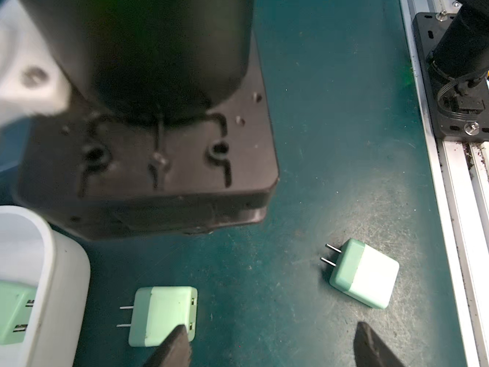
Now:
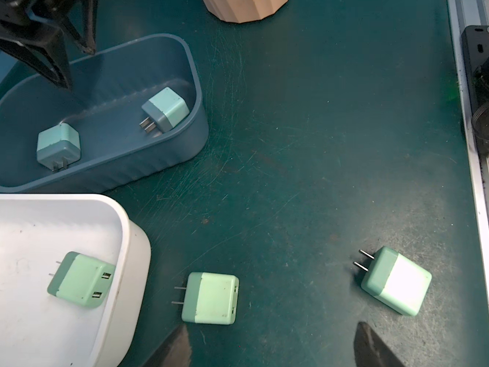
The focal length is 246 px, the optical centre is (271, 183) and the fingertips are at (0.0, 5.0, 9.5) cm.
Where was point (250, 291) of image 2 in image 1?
[211, 301]
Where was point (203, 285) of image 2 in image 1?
[154, 302]
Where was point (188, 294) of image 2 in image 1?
[135, 314]
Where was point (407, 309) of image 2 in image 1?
[376, 302]
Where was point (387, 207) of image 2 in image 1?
[352, 197]
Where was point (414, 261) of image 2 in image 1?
[381, 251]
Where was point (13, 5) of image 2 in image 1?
out of view
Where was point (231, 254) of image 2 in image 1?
[187, 262]
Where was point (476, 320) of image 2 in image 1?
[443, 304]
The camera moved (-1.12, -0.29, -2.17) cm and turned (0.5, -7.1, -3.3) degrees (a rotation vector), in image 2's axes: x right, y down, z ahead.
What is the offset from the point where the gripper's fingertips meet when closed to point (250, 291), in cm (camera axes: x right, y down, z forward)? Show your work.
Same point in image 1: (211, 301)
Lens distortion: small
With the camera's turn undone = (211, 301) rotated by (-0.5, 7.1, 3.3) degrees = (236, 298)
Disparity in x = 236 − 250 = -14 px
Pixels from centre = 236 − 271 = -35 px
Depth = (focal length × move right − pixels from centre × move ahead) / disparity = (246 × (-1.12) − (-35) × (-2.17)) / (-14) = (-275.52 − 75.95) / (-14) = -351.47 / (-14) = 25.1 cm
Right of the camera ≈ -2.1 cm
Down from the camera ≈ 10.3 cm
Offset = (right, down, depth) − fingertips = (-2.1, 10.3, 25.1) − (0.0, 5.0, 9.5) = (-2.1, 5.3, 15.6) cm
Between the fingers? no
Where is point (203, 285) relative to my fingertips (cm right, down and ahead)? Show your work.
Same point in image 1: (154, 302)
Lens distortion: small
With the camera's turn undone = (154, 302) rotated by (-0.5, 7.1, 3.3) degrees = (183, 293)
Disparity in x = 183 − 203 = -20 px
Pixels from centre = 183 − 271 = -88 px
Depth = (focal length × move right − pixels from centre × move ahead) / disparity = (246 × (-1.12) − (-88) × (-2.17)) / (-20) = (-275.52 − 190.96) / (-20) = -466.48 / (-20) = 23.3 cm
Right of the camera ≈ -6.4 cm
Down from the camera ≈ 9.1 cm
Offset = (right, down, depth) − fingertips = (-6.4, 9.1, 23.3) − (0.0, 5.0, 9.5) = (-6.4, 4.1, 13.8) cm
Between the fingers? no
